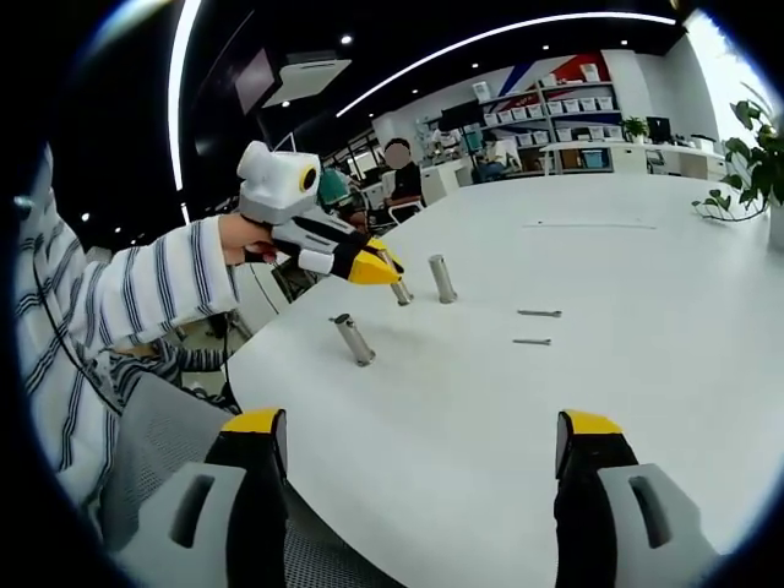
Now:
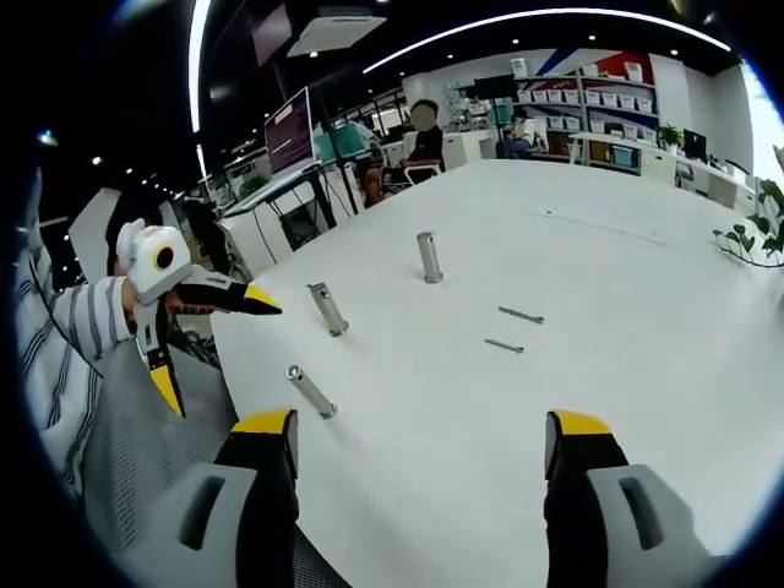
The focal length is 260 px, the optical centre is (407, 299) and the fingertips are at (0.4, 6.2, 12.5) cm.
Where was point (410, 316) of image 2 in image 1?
[435, 335]
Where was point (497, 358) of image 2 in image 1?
[525, 358]
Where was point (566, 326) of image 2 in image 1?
[582, 315]
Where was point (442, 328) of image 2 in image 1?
[469, 340]
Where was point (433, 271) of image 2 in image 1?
[447, 291]
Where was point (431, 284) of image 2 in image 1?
[448, 304]
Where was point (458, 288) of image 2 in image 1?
[475, 303]
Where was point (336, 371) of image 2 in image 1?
[371, 398]
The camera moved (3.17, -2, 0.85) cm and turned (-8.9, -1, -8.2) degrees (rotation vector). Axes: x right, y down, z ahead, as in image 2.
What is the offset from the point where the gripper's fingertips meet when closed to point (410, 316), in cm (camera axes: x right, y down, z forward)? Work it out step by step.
Match in image 1: (435, 335)
Lens distortion: small
Without the rotation = (435, 335) rotated by (8.9, 1, 8.2) degrees = (437, 298)
Shift in x = 437 - 410 = 27 px
Pixels from centre = 437 - 407 = 30 px
Depth = (focal length × move right - pixels from centre × move ahead) / shift = (260 × 3.17 - 30 × 0.85) / 27 = (824.2 - 25.5) / 27 = 798.7 / 27 = 29.6 cm
Right of the camera = (x - centre x) × depth / focal length = (410 - 407) × 29.6 / 260 = 0.3 cm
Down from the camera = (y - centre y) × depth / focal length = (316 - 299) × 29.6 / 260 = 1.9 cm
From the fingertips = (right, down, depth) - fingertips = (0.3, 1.9, 29.6) - (0.4, 6.2, 12.5) = (-0.1, -4.3, 17.1) cm
Between the fingers? no
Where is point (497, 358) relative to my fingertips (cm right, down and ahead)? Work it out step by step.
Match in image 1: (525, 358)
Lens distortion: too large to triangulate
Depth by eye ≈ 22.2 cm
Right of the camera ≈ 8.2 cm
Down from the camera ≈ 5.3 cm
From the fingertips = (right, down, depth) - fingertips = (8.2, 5.3, 22.2) - (0.4, 6.2, 12.5) = (7.8, -0.9, 9.7) cm
Between the fingers? no
